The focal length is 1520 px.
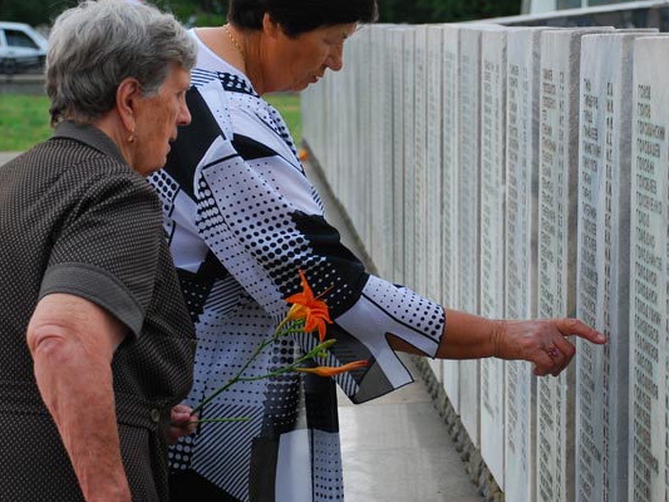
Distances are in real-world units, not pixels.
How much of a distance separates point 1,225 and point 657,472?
1.35m

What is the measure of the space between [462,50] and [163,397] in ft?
10.2

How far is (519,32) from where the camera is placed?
4252 mm

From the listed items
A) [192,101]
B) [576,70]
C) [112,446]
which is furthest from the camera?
[576,70]

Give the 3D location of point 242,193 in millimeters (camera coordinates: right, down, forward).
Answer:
(-172, -107, 2856)

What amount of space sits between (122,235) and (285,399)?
0.90 meters

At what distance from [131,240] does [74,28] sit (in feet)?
1.36

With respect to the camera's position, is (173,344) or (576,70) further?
(576,70)

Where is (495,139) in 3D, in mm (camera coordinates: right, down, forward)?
(496, -343, 4688)

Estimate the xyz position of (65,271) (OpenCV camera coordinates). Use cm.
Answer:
(-39, 3, 220)

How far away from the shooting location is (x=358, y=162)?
10.5 metres

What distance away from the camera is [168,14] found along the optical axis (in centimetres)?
267

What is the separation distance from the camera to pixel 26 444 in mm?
2281

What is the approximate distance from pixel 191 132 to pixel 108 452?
918 millimetres

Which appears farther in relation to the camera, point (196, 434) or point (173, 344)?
point (196, 434)

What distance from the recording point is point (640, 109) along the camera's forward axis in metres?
2.92

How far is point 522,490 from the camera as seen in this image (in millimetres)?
4394

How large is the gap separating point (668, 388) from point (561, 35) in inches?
45.1

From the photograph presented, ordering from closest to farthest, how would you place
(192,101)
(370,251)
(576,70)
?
1. (192,101)
2. (576,70)
3. (370,251)

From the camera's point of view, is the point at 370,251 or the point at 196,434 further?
the point at 370,251

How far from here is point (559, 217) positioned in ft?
12.1

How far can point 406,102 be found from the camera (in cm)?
734

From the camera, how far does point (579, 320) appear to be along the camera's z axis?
3.18m
